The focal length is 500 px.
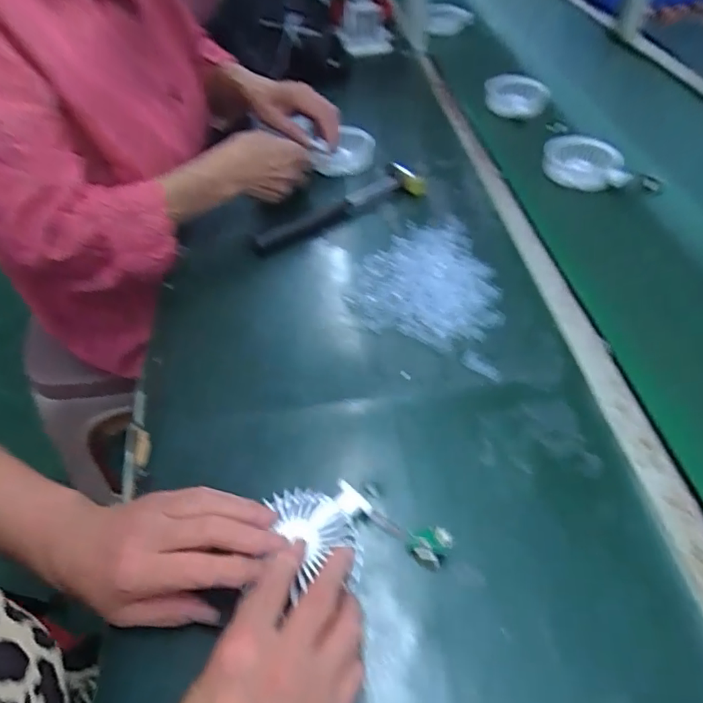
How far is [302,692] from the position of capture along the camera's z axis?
253 millimetres

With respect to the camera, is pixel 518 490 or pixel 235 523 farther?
pixel 518 490

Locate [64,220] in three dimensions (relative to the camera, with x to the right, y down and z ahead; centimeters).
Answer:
(-27.5, -12.5, 48.4)

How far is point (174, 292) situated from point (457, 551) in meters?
0.396

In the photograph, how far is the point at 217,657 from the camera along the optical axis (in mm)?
260

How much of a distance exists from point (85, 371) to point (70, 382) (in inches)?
1.22

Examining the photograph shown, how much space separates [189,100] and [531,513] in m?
0.608

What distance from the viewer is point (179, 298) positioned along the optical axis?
556 mm

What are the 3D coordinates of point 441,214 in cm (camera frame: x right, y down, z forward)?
(11.2, -17.1, 62.9)

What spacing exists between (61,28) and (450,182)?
46.0cm

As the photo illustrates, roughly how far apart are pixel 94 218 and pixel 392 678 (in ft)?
1.559

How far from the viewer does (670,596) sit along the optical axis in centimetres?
34.3

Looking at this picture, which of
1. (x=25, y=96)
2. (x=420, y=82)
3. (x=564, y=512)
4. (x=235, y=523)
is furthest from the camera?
(x=420, y=82)

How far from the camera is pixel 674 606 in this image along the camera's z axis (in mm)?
339

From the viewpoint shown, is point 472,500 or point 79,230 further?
point 79,230

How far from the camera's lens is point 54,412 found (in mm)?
829

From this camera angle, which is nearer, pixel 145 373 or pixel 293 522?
pixel 293 522

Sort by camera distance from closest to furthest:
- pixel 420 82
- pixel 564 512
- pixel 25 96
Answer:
pixel 564 512
pixel 25 96
pixel 420 82

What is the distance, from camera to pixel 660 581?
0.350m

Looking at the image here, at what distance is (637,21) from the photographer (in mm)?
1022

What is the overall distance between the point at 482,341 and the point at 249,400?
0.755ft

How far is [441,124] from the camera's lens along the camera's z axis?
77.0 cm

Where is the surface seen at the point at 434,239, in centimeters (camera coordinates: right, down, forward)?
(9.7, -13.0, 58.8)
